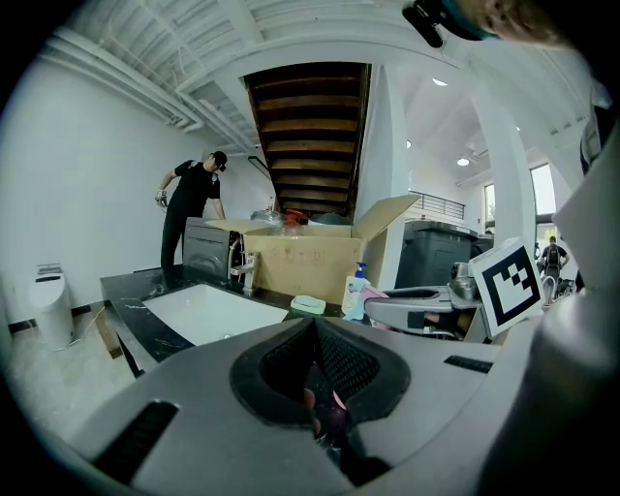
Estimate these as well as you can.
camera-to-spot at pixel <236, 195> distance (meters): 3.0
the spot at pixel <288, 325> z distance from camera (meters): 0.1
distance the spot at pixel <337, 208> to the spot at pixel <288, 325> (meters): 2.6
